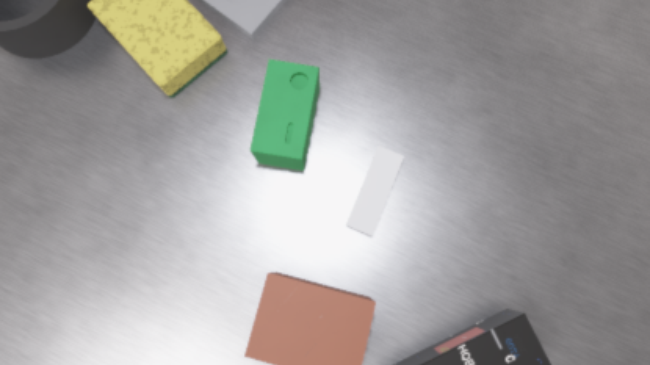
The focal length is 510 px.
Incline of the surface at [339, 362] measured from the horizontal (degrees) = 0°
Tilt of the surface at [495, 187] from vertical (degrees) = 90°
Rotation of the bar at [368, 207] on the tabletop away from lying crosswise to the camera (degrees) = 67°
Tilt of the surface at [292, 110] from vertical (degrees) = 90°
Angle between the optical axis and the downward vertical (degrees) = 9°
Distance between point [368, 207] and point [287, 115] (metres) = 0.09 m
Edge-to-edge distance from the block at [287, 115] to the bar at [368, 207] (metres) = 0.04 m
